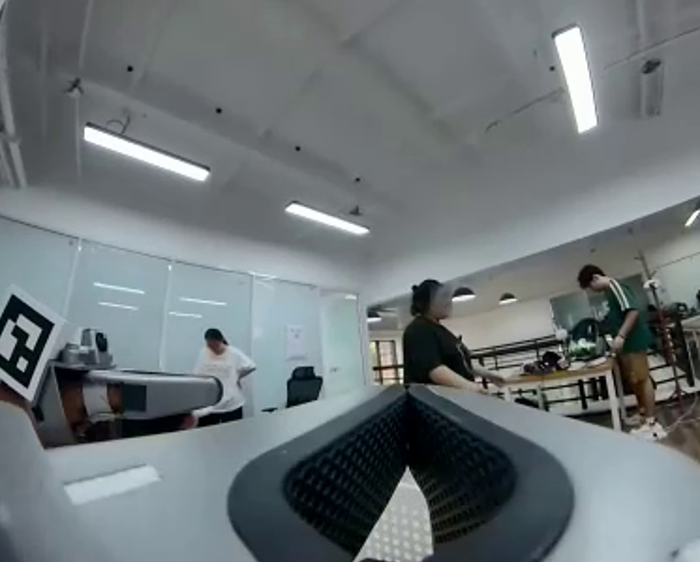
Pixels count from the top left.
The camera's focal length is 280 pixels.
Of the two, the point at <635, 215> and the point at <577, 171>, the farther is the point at <577, 171>.
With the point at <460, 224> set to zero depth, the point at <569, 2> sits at -2.8 m.
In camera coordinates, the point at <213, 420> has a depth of 2.8 m.
